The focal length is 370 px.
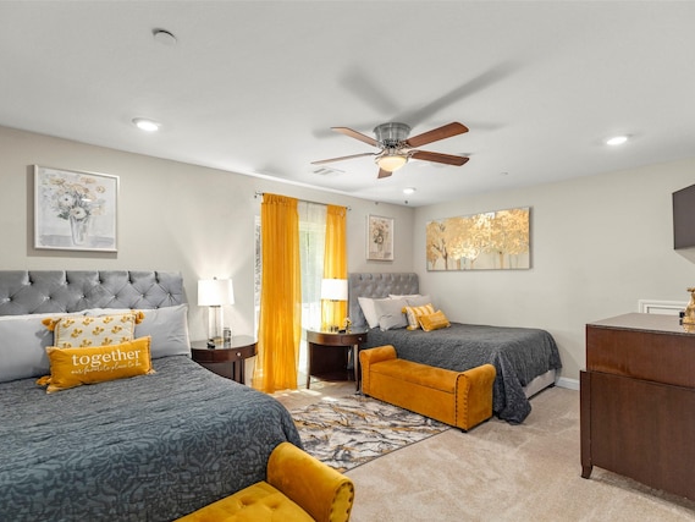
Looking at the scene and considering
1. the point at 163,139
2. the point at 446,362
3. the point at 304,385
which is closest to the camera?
the point at 163,139

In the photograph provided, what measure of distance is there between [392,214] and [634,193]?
3018 millimetres

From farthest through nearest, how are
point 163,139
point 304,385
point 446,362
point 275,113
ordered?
point 304,385
point 446,362
point 163,139
point 275,113

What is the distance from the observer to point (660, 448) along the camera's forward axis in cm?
218

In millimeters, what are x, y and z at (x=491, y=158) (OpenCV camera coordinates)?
(1421, -1011, 3658)

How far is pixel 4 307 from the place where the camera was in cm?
270

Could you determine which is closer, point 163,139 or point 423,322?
point 163,139

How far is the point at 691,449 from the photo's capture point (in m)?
2.08

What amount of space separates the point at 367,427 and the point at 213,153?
2.89 metres

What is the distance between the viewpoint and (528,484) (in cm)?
243

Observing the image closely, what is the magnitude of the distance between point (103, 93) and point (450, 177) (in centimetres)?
342

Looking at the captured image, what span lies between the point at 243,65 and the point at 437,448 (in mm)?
3004

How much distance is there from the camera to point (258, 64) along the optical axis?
201cm

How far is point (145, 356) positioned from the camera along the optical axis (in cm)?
249

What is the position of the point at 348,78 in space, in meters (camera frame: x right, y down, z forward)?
(0.01, -1.06, 2.15)

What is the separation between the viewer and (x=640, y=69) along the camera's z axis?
208 centimetres

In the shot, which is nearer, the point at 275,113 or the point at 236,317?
the point at 275,113

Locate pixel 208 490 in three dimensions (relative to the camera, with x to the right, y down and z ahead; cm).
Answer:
(-61, 101, 161)

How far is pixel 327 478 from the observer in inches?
61.0

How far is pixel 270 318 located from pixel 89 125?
250cm

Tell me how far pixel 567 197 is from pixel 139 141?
4.67 metres

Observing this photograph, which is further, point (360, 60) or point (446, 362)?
point (446, 362)

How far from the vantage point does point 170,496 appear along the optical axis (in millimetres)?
1504
